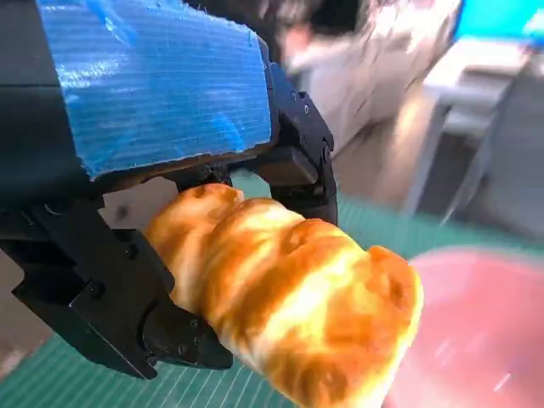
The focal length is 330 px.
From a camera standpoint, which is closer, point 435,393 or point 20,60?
point 20,60

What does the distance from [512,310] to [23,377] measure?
0.386 metres

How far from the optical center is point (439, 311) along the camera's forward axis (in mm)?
285

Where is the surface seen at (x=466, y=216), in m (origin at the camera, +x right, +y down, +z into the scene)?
(0.617, 0.032, 1.045)

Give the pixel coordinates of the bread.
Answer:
(289, 297)

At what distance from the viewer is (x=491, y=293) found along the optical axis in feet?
0.912

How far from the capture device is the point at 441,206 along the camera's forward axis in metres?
1.437

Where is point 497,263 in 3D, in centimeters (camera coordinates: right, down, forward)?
(18.5, 4.6, 26.9)

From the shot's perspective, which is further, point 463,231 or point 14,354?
point 463,231

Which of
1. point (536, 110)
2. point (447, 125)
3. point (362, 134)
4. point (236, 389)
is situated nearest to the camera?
point (236, 389)

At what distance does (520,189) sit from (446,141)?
0.474 m

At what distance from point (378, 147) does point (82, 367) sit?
236.5 cm

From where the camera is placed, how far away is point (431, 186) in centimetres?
143.5

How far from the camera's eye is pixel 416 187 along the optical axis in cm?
147.7

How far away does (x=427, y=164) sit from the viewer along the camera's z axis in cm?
140.0

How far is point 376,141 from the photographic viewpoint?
2.457 m

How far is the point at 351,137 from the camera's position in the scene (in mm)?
2366

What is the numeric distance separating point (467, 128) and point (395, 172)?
869 millimetres
